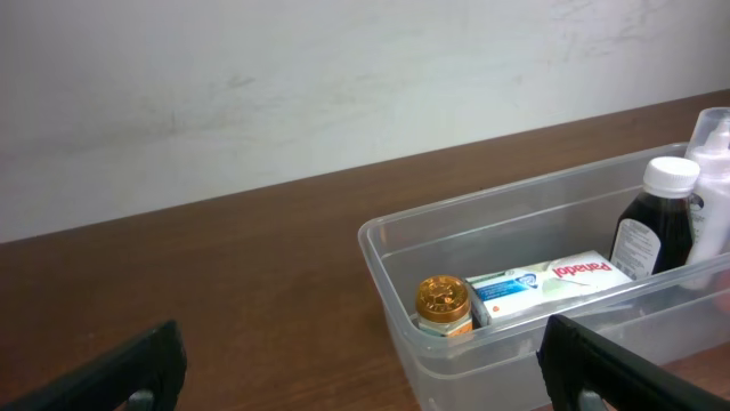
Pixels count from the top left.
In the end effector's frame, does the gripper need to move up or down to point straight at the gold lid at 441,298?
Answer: down
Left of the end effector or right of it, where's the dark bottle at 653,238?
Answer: right
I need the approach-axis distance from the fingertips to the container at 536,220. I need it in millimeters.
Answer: about 217 millimeters
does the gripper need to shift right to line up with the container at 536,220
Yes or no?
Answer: yes
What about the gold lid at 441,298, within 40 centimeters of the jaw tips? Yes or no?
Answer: yes
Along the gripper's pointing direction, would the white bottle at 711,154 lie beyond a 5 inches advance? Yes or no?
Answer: yes
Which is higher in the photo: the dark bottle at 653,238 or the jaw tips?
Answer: the dark bottle at 653,238
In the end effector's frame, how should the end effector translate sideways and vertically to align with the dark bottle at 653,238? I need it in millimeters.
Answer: right by 219 millimeters, then down by 73 millimeters
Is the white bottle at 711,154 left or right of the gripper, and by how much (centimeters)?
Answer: right by 25.2 centimeters
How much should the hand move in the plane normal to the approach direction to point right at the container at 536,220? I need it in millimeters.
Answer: right by 149 millimeters, then down by 83 millimeters
